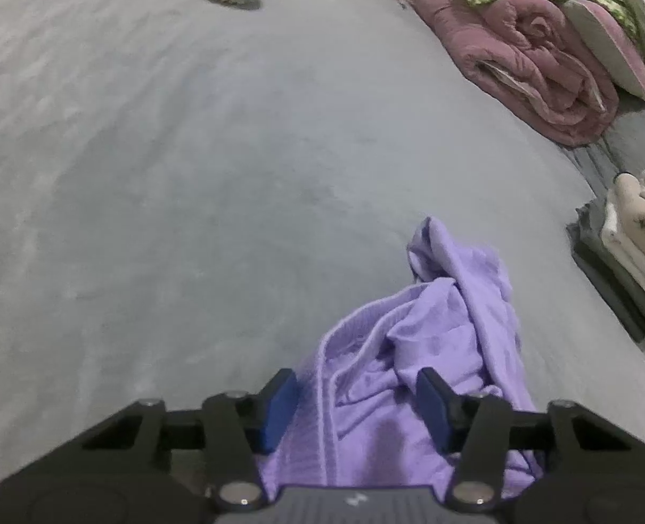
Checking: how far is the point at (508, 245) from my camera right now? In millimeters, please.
374
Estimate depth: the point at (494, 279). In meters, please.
0.240
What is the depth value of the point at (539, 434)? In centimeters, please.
8.2
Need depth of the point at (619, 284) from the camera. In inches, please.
18.3
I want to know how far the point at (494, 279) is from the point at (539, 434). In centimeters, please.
17.1
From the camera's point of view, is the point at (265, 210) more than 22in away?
no
